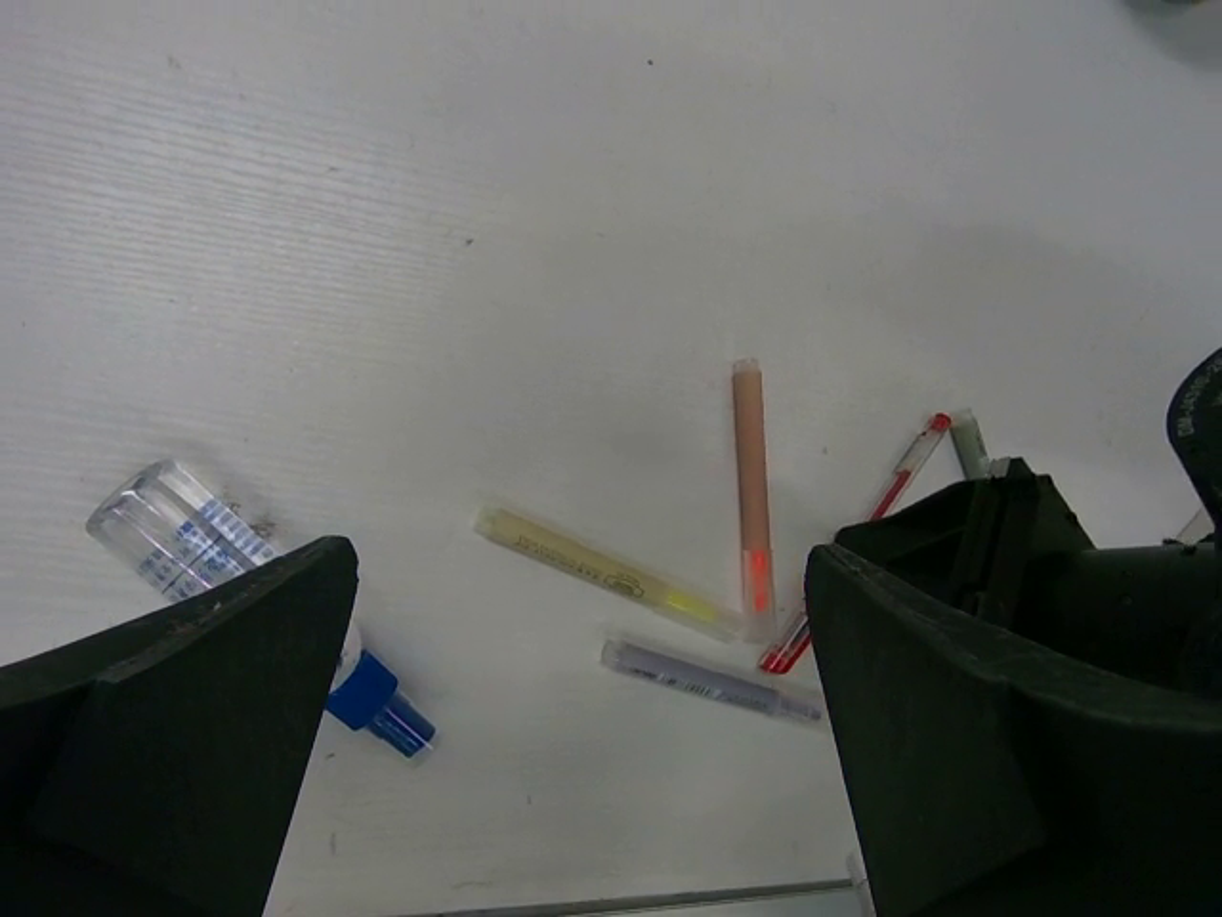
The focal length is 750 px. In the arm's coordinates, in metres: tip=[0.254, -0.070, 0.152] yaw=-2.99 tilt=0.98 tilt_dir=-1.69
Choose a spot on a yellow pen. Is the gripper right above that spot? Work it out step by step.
Yellow pen: at (503, 526)
Spot straight below the gripper: (453, 531)
Gap right in the image ≈ 0.018 m
Gap up in the image ≈ 0.001 m
Image right, in the arm's axes = (cos(yaw), sin(yaw)) = (cos(-2.99), sin(-2.99)) = (-0.989, -0.151)
Image up, in the arm's axes = (-sin(yaw), cos(yaw)) = (0.151, -0.989)
Move = gap right × image right + gap up × image up = 0.018 × (-0.989, -0.151) + 0.001 × (0.151, -0.989) = (-0.018, -0.004) m
Goal = tip + move = (0.254, -0.070) + (-0.018, -0.004) = (0.236, -0.074) m
Length of the move = √((-0.018)² + (-0.004)²) = 0.018 m
Lined up (within 0.02 m)? 0.018 < 0.02, so yes
